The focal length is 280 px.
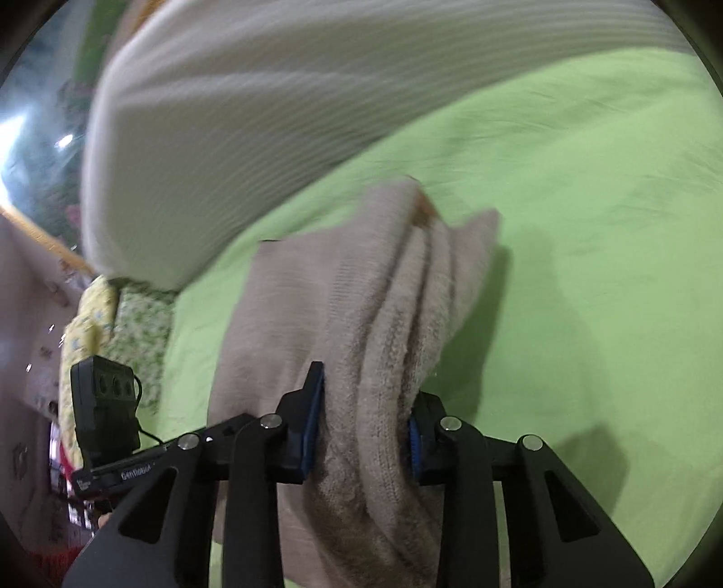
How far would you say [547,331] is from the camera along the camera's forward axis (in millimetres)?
137

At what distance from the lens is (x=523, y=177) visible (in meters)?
0.177

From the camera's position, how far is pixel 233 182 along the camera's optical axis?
1.013 ft

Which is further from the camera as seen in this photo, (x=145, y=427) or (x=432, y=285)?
(x=145, y=427)

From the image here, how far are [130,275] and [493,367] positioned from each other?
0.725 meters

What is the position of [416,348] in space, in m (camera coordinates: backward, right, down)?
(-0.111, 0.023, 0.019)

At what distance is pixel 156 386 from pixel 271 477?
28.66 inches

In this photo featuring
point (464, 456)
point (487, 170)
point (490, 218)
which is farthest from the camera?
point (487, 170)

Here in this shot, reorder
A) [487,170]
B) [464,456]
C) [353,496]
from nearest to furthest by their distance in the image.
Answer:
[464,456] < [353,496] < [487,170]

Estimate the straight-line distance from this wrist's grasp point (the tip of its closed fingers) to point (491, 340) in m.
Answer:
0.086

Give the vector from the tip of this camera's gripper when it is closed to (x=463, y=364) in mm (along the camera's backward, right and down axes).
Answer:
(-35, 64, 4)

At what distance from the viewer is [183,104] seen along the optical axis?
0.202 metres

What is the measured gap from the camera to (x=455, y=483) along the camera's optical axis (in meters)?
0.055

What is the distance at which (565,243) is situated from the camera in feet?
0.473

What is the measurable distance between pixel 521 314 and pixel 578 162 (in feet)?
0.439

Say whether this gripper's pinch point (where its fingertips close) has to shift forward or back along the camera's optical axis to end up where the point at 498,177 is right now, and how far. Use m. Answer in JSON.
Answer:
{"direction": "forward", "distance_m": 0.062}

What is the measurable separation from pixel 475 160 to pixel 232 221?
13.01 inches

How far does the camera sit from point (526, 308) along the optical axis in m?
0.150

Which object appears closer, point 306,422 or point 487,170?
point 306,422

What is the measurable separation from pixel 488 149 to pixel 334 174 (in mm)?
170

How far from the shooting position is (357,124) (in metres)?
0.246

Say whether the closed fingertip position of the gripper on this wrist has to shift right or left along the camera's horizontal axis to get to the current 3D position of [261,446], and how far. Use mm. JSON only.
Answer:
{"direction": "left", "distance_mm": 28}

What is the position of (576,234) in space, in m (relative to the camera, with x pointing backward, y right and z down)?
(-0.140, 0.143, -0.043)

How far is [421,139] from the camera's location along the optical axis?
0.235m

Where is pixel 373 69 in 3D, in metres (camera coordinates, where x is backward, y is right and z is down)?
(-0.193, 0.013, -0.213)

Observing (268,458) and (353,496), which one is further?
(353,496)

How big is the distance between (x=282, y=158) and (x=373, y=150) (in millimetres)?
104
